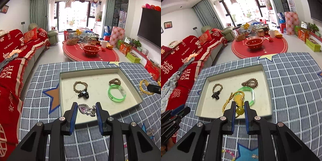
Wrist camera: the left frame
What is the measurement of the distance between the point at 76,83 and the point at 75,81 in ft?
0.058

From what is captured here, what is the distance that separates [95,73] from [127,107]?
0.202 meters

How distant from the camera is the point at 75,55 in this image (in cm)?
76.3

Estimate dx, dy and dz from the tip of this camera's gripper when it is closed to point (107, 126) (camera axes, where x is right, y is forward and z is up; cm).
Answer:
(1.7, -6.4, -0.5)

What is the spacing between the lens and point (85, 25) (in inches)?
145.87

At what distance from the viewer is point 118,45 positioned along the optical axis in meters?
2.192

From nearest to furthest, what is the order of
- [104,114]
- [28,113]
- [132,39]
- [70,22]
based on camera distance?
1. [104,114]
2. [28,113]
3. [132,39]
4. [70,22]

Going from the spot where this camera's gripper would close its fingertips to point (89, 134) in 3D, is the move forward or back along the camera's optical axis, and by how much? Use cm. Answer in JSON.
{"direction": "forward", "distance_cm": 4.7}

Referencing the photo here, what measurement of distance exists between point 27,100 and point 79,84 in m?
0.230

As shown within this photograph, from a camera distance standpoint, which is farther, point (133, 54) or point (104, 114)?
point (133, 54)

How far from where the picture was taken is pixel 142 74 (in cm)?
38.3

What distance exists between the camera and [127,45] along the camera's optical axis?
1.839 meters

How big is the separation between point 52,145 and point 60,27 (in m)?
4.890

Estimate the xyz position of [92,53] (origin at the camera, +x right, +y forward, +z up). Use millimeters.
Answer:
(118, 707, 269)

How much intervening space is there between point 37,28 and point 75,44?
193.4 centimetres

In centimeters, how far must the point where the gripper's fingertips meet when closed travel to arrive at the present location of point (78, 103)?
12.5

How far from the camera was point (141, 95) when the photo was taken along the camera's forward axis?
26.7 cm

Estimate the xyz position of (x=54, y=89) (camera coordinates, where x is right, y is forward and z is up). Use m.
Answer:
(-0.107, 0.294, -0.033)

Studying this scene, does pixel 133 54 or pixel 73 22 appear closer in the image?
pixel 133 54

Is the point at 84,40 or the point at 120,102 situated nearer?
the point at 120,102

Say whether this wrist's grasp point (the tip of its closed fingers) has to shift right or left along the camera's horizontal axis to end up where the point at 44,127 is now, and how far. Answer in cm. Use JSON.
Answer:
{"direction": "left", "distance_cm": 4.9}

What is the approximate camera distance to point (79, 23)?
3.561 meters

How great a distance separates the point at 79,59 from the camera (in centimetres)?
70.0

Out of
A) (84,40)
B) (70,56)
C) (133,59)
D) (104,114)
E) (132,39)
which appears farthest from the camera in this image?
(132,39)

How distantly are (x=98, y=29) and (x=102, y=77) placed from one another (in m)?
3.946

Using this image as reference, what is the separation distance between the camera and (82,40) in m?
1.102

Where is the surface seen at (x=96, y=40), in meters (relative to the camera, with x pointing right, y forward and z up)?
(0.248, 1.081, 0.640)
